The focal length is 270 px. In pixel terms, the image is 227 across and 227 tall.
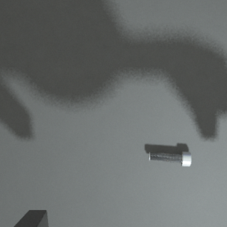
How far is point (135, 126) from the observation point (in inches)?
6.77

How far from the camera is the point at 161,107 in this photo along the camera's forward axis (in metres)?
0.166

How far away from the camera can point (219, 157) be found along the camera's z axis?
0.558 feet

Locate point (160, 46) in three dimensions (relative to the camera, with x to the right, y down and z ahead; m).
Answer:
(0.028, -0.040, 0.156)

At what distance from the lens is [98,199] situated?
19.1 centimetres

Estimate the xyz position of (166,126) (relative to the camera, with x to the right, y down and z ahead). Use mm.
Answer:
(35, 9, 169)

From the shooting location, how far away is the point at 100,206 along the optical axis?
19.2 cm

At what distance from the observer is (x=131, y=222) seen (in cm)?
19.2

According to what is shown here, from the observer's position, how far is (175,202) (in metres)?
0.184

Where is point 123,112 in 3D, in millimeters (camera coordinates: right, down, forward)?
(7, 0, 171)

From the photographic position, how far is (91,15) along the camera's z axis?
6.18 inches

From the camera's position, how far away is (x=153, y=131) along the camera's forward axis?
0.171m
